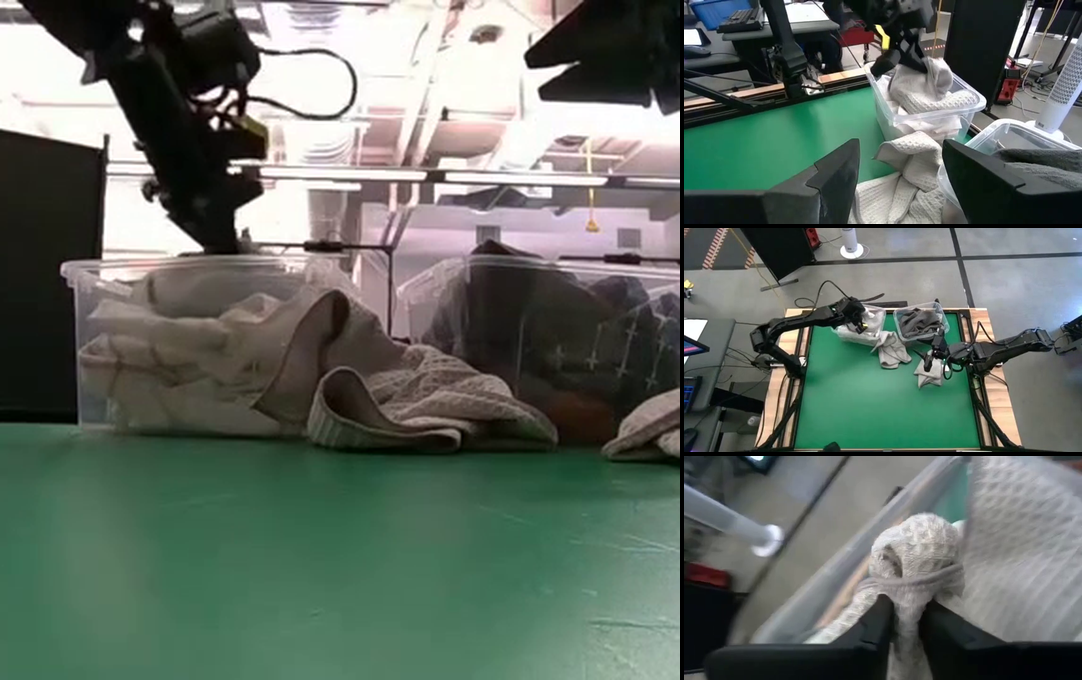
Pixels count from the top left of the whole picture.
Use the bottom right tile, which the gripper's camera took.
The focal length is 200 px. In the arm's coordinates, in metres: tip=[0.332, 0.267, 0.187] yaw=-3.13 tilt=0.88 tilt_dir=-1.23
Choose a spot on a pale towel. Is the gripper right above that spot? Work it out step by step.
Pale towel: at (911, 602)
Spot straight below the gripper: (903, 604)
Offset right in the picture ≈ 0.009 m
Offset up in the picture ≈ -0.005 m
Picture right, in the arm's axes = (cos(yaw), sin(yaw)) = (cos(-3.13), sin(-3.13)) = (-1.000, -0.012)
Picture up, in the arm's axes = (-sin(yaw), cos(yaw)) = (0.012, -1.000)
Move = offset right * picture right + offset up * picture up = 0.009 * (-1.000, -0.012) + (-0.005) * (0.012, -1.000) = (-0.009, 0.005) m
Target = tip + move = (0.332, 0.267) + (-0.009, 0.005) = (0.323, 0.272) m
Length of the move = sqrt((-0.009)^2 + 0.005^2) = 0.010 m
Lined up (within 0.02 m)? 0.010 < 0.02, so yes
